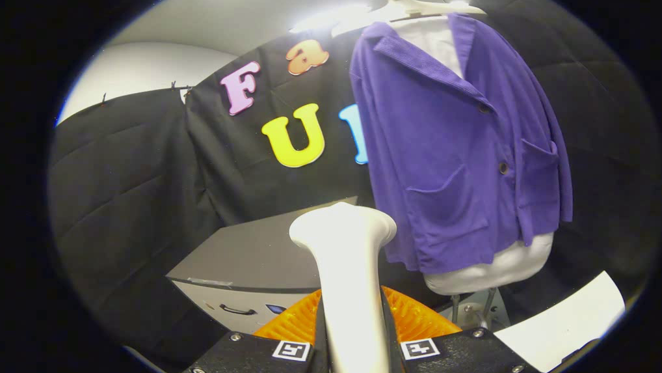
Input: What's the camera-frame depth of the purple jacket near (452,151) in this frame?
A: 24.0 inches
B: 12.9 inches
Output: B
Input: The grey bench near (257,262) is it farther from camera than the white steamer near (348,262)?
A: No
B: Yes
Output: B
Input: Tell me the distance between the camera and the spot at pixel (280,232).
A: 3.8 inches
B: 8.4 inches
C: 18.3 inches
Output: C
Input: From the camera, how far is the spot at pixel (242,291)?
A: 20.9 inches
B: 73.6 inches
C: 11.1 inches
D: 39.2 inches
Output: C
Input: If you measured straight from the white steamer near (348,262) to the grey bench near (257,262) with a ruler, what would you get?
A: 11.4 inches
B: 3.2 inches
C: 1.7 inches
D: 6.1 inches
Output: A
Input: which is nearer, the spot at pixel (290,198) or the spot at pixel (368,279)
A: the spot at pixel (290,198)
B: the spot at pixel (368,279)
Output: B
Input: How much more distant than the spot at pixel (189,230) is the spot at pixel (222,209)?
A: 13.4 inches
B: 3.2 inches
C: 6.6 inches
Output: C
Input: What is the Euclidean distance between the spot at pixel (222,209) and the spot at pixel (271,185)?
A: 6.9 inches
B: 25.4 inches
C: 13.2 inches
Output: C
